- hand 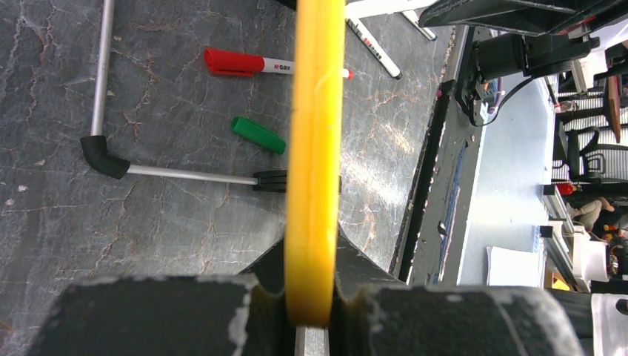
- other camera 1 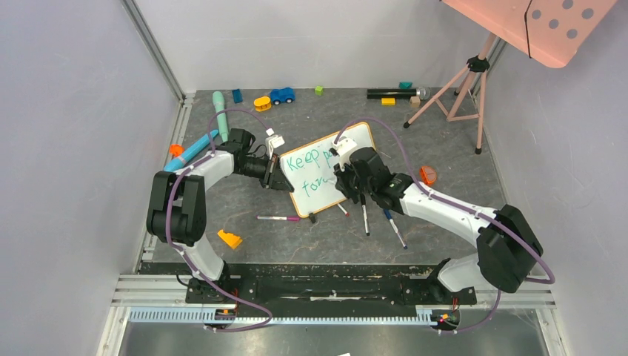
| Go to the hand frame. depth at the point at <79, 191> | 0.16 m. |
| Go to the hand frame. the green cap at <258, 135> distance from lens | 0.23 m. |
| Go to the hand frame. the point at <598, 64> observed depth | 1.25 m. |
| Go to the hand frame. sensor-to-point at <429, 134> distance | 0.43 m. |
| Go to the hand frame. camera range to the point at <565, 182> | 3.35 m. |
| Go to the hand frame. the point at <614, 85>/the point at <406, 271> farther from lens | The point at <614, 85>. |
